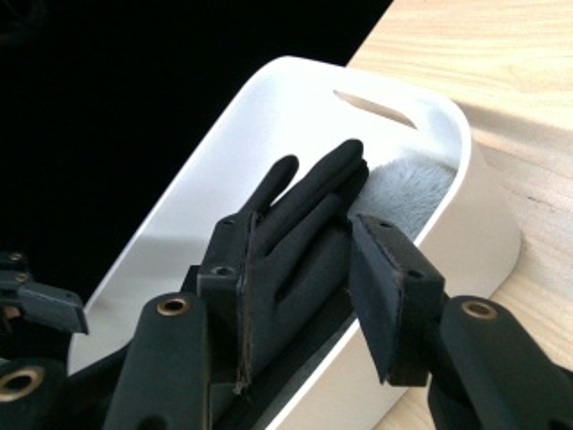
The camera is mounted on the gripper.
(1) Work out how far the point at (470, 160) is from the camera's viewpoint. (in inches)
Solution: 5.5 inches.
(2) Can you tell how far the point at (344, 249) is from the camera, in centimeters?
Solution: 17.7 centimeters.
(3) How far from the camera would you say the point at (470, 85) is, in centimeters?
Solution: 27.6 centimeters.
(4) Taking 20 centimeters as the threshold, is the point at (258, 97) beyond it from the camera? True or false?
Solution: True.
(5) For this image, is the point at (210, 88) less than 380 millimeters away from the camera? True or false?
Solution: False.
